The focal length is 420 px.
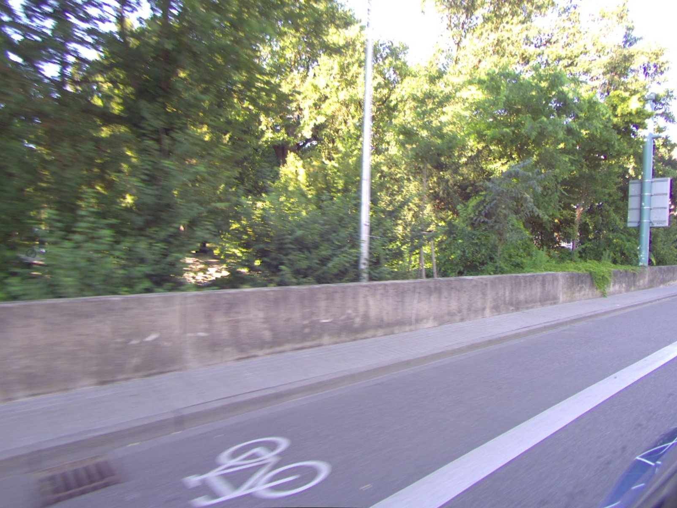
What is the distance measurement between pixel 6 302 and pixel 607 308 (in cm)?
1154

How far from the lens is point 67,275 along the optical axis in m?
4.09

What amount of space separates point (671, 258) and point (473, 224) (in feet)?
44.8

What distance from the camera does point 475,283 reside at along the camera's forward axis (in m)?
8.26

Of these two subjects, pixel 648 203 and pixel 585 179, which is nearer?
pixel 585 179

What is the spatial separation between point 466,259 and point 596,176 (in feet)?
23.7

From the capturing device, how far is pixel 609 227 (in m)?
20.0

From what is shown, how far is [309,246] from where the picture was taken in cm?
685

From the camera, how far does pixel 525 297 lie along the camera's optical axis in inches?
380

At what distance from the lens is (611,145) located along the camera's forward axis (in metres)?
15.8

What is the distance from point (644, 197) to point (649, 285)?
13.6 ft

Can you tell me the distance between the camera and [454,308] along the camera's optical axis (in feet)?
25.5

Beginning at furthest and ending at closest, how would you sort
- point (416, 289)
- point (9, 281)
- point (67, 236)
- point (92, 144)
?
point (416, 289), point (92, 144), point (9, 281), point (67, 236)

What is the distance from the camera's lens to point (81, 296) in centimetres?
392

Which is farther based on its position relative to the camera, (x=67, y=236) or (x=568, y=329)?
(x=568, y=329)

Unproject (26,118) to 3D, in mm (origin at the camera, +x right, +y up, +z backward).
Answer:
(-3705, 1541, -4741)

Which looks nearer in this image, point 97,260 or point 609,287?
point 97,260

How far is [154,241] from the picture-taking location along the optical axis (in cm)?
533

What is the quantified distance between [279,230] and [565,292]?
8000 mm

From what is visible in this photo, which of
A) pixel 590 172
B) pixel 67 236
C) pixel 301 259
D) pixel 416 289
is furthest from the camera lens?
pixel 590 172

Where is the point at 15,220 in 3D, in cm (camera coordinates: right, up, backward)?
(-350, 35, -433)

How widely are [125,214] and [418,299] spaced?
15.1 feet

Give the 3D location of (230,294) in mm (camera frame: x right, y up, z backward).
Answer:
(-1248, -444, -4779)
